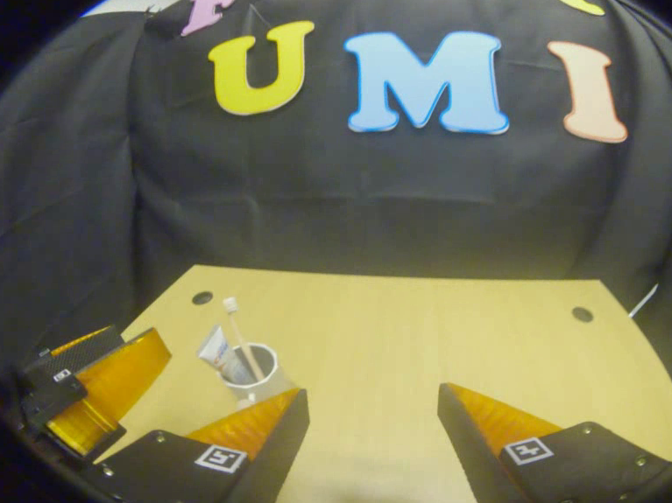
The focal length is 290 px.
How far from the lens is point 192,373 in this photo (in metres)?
0.414

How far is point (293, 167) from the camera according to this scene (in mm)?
656

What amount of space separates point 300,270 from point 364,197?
29.9 cm

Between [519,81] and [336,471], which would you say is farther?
[519,81]

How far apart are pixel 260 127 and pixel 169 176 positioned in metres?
0.396

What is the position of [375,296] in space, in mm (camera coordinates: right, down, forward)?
(84, 109, 596)

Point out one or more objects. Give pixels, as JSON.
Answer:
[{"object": "cup", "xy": [251, 370]}, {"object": "toothbrush", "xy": [235, 317]}]

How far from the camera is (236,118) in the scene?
63.7cm

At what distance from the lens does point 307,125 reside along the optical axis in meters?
0.598

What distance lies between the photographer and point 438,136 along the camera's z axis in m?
0.516

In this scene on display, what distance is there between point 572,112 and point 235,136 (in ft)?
2.697

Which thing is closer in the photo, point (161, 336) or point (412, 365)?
point (412, 365)

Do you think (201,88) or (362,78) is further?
(201,88)

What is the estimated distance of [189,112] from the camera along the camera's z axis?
2.160 ft

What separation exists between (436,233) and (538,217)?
245 millimetres

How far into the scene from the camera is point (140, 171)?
80.2 centimetres

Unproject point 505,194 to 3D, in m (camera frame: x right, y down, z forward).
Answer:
(0.358, -0.144, 0.514)

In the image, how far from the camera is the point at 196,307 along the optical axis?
600 mm
